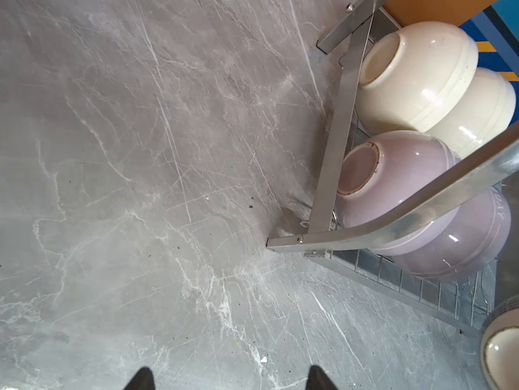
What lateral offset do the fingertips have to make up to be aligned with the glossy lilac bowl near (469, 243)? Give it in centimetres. right: 21.1 cm
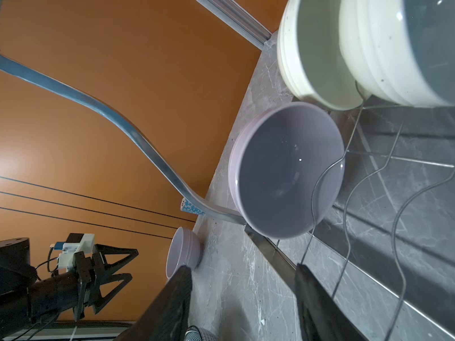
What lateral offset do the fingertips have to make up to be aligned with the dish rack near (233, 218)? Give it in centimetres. left: 1.4 cm
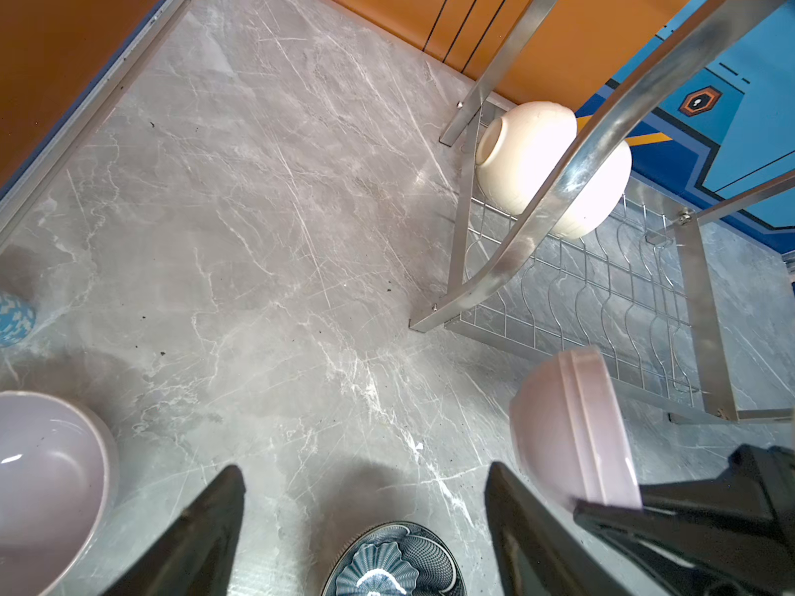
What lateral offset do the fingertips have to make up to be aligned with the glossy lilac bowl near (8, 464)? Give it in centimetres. left: 25.5 cm
